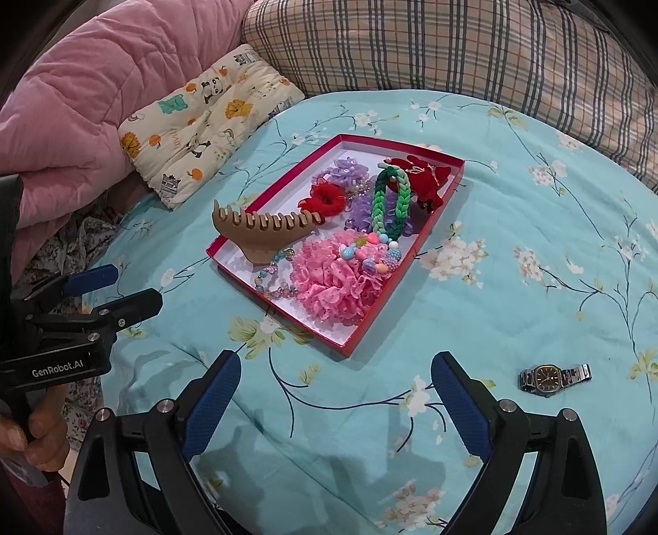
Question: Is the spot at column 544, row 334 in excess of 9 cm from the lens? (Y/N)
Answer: Y.

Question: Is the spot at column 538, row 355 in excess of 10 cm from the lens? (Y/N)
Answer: Y.

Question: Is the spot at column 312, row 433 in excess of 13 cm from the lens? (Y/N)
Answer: Y.

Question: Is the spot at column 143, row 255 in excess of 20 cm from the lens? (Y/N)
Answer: Y.

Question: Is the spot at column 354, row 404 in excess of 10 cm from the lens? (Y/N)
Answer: Y.

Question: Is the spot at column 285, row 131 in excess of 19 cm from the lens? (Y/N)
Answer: Y.

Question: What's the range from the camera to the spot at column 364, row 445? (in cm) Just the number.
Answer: 15.5

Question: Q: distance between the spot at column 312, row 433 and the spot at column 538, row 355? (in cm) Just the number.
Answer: 20.6

